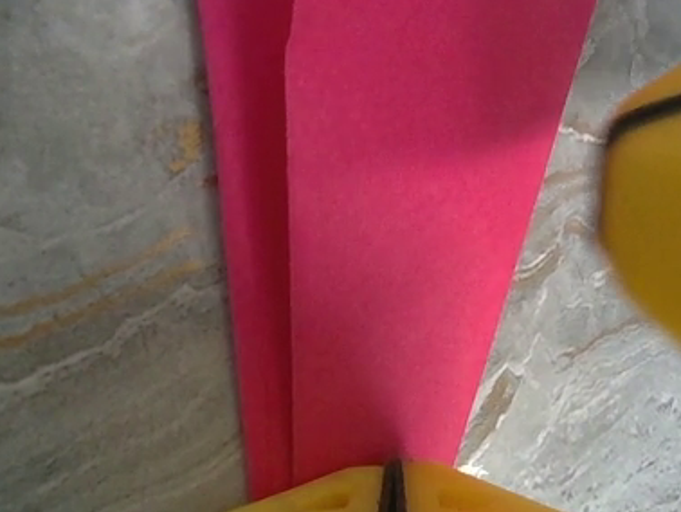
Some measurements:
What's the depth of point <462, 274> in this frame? roughly 9.3 cm
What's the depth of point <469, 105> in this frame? roughly 8.7 cm
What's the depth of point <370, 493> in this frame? roughly 7.8 cm
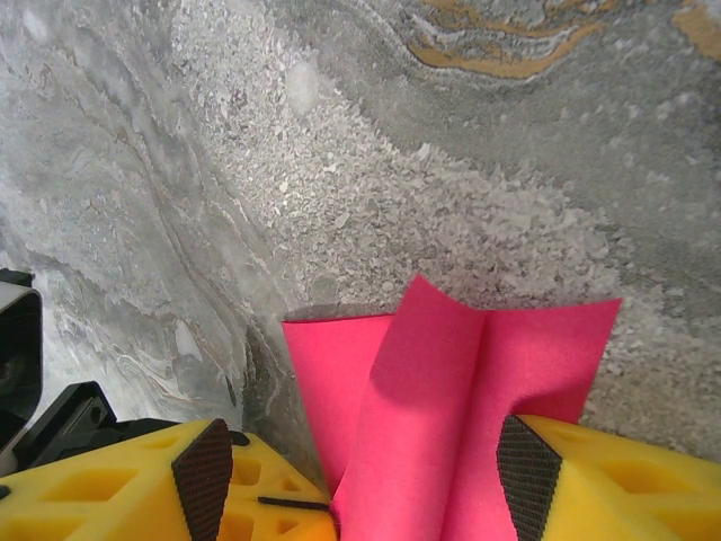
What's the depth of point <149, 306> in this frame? roughly 20.8 cm
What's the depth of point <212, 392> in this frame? roughly 18.6 cm
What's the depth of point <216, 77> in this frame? roughly 13.2 cm
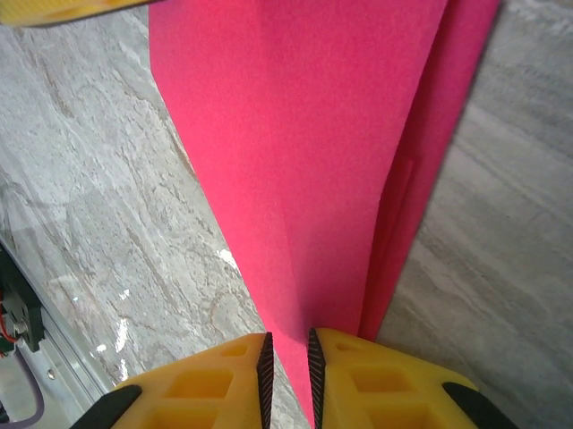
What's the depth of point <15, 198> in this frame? roughly 25.8 cm
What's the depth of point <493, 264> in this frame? roughly 6.3 cm
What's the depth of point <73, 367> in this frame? roughly 27.9 cm
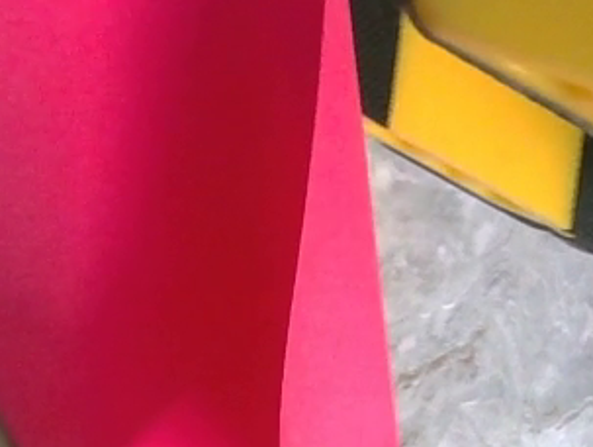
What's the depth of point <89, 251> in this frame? roughly 9.5 cm
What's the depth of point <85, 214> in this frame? roughly 9.4 cm
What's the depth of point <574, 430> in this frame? roughly 32.4 cm
